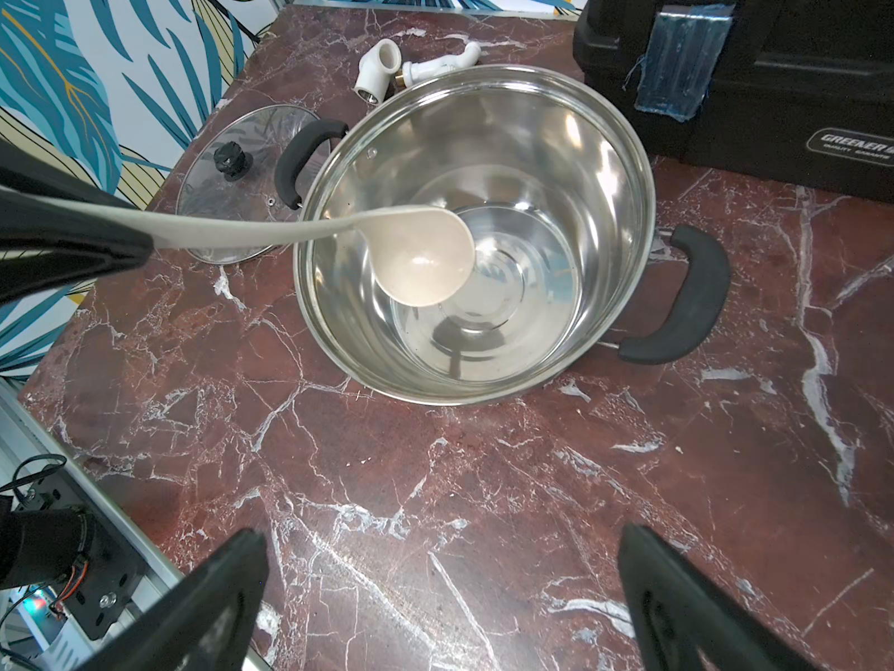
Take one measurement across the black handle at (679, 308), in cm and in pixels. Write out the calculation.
Actual size ≈ 7.6 cm
Opposite edges: (653, 364), (713, 237)
Size in pixels = √((713 - 653)² + (364 - 237)²) = 140 px
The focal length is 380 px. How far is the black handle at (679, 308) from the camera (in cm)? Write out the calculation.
Distance from the camera = focal length × actual size / size in pixels = 380 × 7.6 / 140 = 20.6 cm
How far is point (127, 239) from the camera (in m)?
0.134
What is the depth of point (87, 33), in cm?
50.0
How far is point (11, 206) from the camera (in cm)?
10.3
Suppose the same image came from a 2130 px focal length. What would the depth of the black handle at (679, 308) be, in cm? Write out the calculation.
Distance from the camera = focal length × actual size / size in pixels = 2130 × 7.6 / 140 = 115.6 cm
